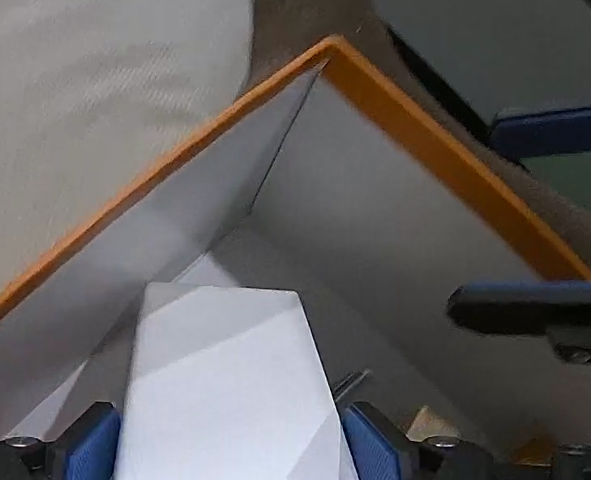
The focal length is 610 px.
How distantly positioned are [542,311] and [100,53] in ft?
0.802

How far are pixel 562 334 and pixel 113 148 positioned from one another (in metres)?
0.208

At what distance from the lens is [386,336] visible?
24.6 centimetres

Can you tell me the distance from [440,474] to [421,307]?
0.133 m

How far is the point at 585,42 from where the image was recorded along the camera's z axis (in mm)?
585

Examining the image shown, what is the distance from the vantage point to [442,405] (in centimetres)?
24.4

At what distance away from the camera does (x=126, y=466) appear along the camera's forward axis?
0.338 ft

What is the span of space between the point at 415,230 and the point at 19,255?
6.06 inches

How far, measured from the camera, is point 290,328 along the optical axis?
0.152 m

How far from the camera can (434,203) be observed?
0.180 metres

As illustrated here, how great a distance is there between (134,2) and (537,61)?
1.695 ft

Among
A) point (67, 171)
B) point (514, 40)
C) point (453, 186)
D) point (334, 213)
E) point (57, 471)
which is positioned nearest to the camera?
point (57, 471)

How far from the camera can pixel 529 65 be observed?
663mm

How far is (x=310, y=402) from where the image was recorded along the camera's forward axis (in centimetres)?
12.7

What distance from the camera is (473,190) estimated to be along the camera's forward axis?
167 millimetres

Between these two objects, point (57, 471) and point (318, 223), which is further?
point (318, 223)

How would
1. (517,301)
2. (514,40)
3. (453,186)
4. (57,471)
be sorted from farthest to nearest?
1. (514,40)
2. (453,186)
3. (517,301)
4. (57,471)

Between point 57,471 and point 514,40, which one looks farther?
point 514,40

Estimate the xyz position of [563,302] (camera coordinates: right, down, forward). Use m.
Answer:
(0.055, 0.012, 0.114)

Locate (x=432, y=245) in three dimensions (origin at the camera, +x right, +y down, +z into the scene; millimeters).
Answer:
(45, 1, 194)

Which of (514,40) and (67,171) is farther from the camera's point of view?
(514,40)

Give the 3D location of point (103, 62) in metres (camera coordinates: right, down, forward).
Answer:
(-0.093, -0.089, 0.279)
